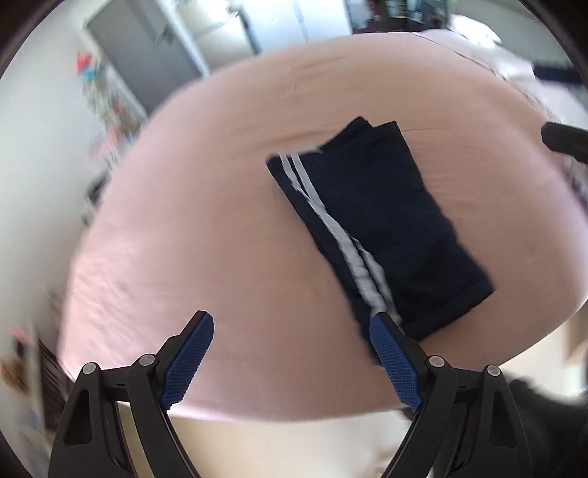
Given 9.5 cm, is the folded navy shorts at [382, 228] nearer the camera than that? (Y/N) N.
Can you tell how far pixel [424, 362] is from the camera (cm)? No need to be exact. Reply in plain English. The depth at pixel [424, 362] is 7 cm.
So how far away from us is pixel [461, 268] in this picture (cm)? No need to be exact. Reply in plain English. The photo places pixel [461, 268] at a depth of 14 cm.
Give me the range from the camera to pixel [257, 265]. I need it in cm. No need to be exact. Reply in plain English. From the viewpoint of this photo, pixel [257, 265] is 23 cm away.
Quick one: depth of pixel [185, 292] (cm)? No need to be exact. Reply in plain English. The camera's distance to pixel [185, 292] comes out to 24 cm.
